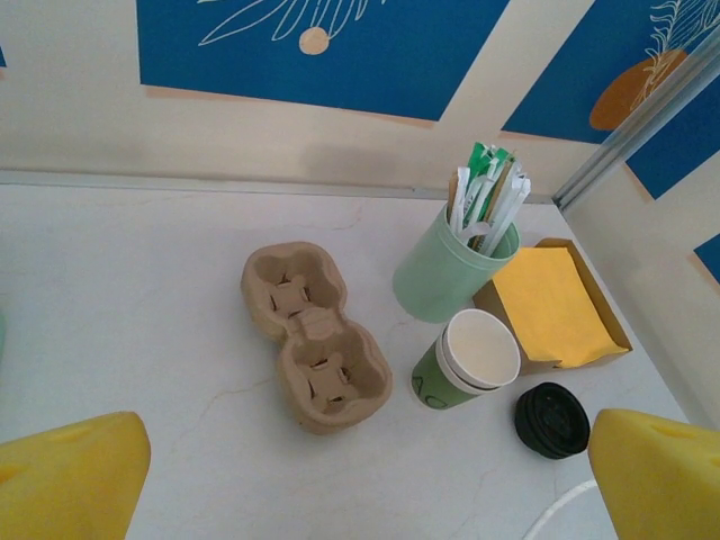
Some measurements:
the surface at <298, 451> camera distance (cm)	46.5
sensor-to-mint tumbler at <441, 276> distance (cm)	54.8
nearer the camera, the surface at <39, 186> or the lidless paper cup at <467, 360>	lidless paper cup at <467, 360>
